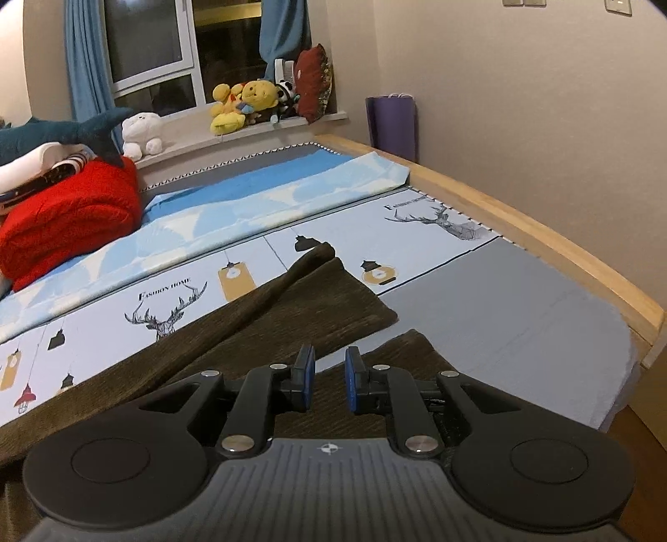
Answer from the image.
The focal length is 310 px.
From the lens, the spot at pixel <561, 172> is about seventy-two centimetres away.
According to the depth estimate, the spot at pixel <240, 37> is one hundred fifty-nine centimetres from the camera.
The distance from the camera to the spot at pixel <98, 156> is eighty centimetres.
